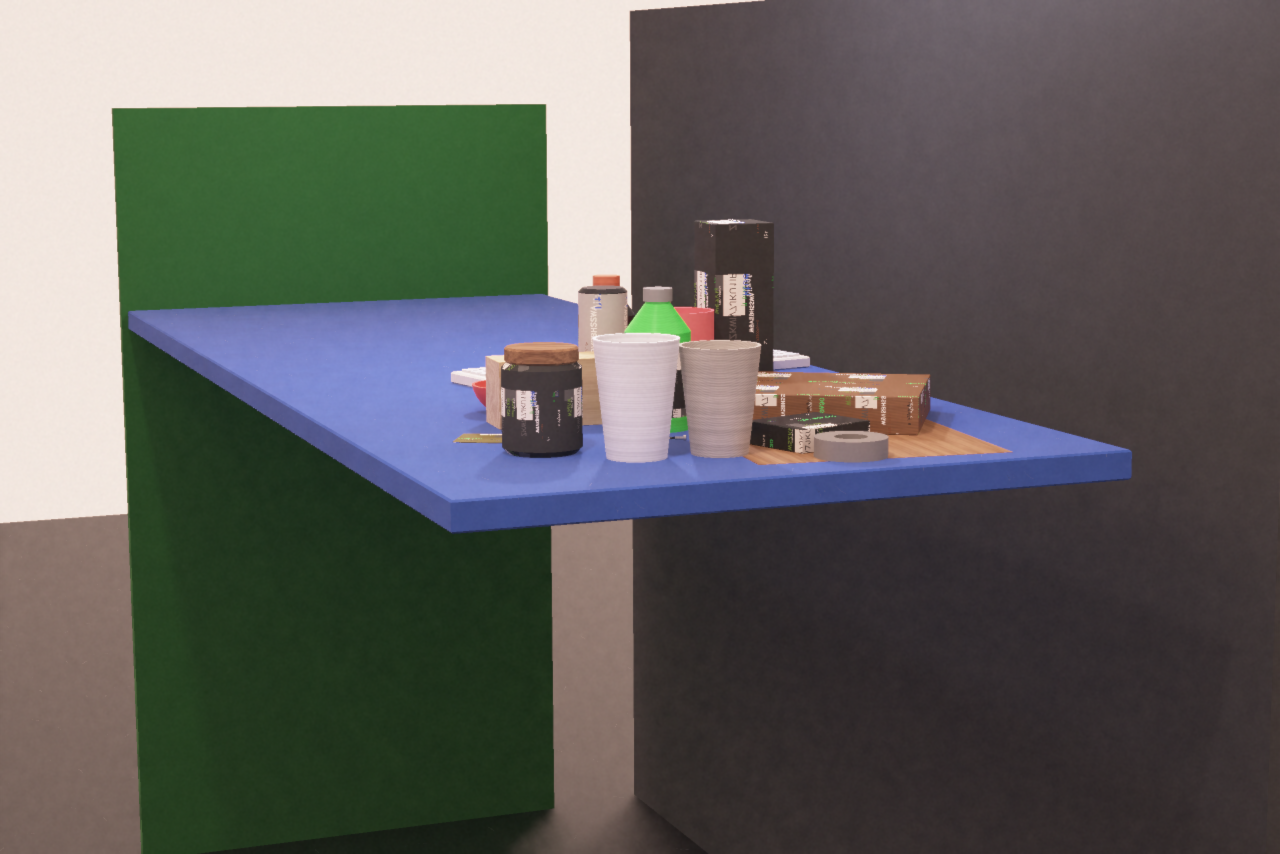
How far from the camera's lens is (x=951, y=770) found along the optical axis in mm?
2939

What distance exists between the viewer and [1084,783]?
2.641 meters

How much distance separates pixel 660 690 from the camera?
388.6 cm

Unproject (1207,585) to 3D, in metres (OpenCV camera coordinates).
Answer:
(0.592, 0.165, 2.392)

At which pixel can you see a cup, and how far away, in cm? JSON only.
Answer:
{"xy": [636, 393], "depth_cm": 213.7}

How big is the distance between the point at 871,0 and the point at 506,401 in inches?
42.47

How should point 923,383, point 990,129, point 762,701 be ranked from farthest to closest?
point 762,701 → point 990,129 → point 923,383

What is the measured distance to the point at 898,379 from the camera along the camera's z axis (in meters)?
2.433

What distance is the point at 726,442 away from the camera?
7.125 feet

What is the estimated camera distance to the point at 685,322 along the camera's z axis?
8.049 ft

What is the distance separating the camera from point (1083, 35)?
2.549m

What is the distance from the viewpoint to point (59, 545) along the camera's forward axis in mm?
6215

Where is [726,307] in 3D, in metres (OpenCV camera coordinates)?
(0.095, -0.131, 2.514)

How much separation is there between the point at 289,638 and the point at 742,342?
1727 millimetres

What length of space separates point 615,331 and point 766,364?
0.189 meters

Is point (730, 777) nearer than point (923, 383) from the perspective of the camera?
No

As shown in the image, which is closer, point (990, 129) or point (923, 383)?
point (923, 383)

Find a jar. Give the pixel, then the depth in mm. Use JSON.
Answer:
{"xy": [541, 400], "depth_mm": 2168}

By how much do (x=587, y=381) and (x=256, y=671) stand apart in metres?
1.538
